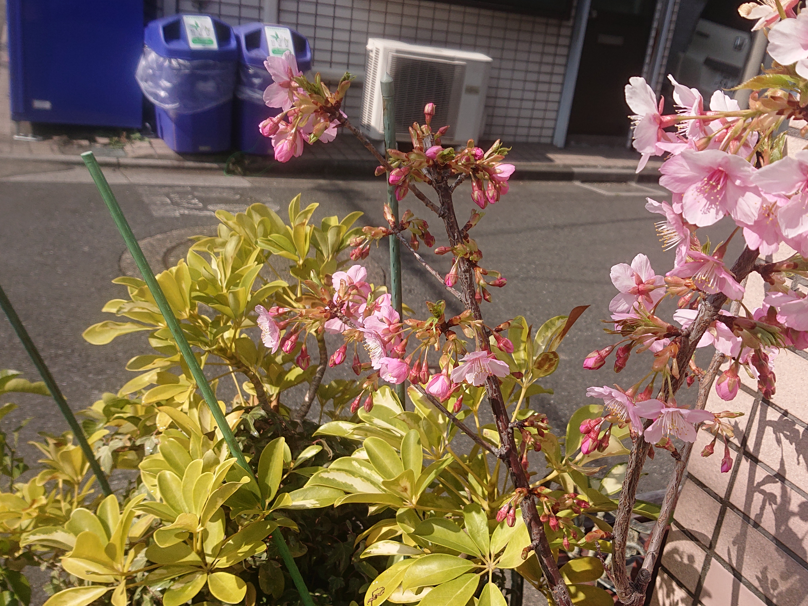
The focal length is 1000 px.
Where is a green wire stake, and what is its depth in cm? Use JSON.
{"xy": [391, 200], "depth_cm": 141.3}
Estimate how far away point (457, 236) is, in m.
1.220
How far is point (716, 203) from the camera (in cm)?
96.5
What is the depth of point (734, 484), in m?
1.578
